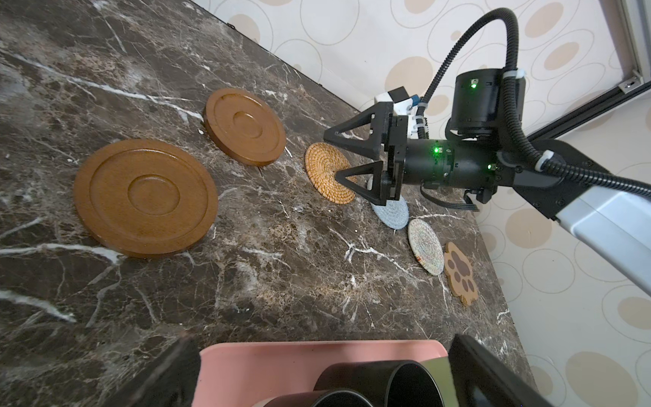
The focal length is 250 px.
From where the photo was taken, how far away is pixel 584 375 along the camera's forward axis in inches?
21.75

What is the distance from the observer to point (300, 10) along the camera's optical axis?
446 mm

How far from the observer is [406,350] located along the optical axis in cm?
34.7

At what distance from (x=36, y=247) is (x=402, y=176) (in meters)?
0.341

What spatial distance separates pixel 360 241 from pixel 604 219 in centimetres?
25.9

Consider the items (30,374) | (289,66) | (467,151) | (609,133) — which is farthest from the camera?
(609,133)

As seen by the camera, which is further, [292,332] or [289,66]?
[289,66]

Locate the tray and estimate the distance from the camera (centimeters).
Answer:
(240, 373), 22.0 centimeters

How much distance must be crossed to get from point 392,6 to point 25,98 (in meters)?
0.503

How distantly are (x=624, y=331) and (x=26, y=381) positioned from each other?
0.902 m

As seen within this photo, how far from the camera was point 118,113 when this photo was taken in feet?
0.834

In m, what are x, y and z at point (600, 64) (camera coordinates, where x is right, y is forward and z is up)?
(0.602, 0.563, 0.284)

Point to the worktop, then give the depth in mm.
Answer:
(278, 275), 283 mm

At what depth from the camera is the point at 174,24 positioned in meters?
0.346

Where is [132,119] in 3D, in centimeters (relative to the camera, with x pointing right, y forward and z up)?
(-19.7, 26.0, 8.0)

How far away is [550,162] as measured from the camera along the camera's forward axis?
24.0cm

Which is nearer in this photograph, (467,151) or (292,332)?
(292,332)

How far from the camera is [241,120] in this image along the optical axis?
33.8 centimetres

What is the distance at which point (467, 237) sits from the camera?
0.655 metres
